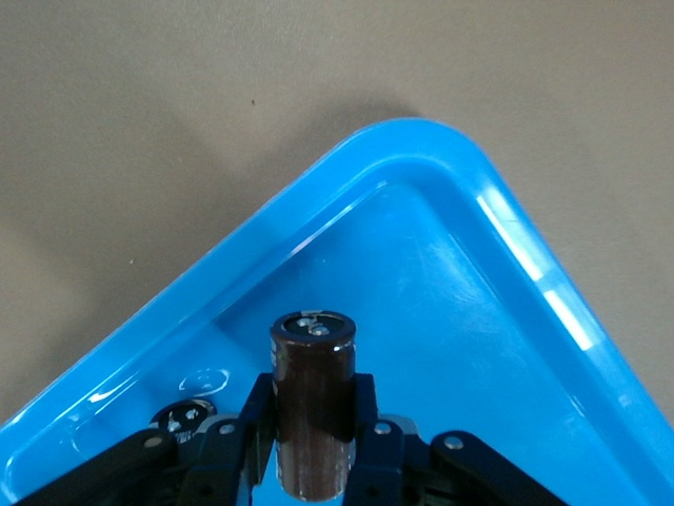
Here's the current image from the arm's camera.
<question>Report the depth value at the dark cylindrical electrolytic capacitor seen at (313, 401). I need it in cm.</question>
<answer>It's roughly 13.3 centimeters from the lens.</answer>
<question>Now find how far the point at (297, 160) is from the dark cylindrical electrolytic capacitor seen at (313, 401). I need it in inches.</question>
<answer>~3.7 inches</answer>
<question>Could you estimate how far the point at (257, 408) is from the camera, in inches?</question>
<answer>5.2 inches from the camera.</answer>
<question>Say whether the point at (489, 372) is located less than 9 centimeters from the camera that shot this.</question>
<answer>No</answer>
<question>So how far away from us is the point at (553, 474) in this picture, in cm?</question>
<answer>The point at (553, 474) sits about 21.1 centimeters away.</answer>
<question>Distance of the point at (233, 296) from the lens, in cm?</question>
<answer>About 18.1 centimeters from the camera.</answer>
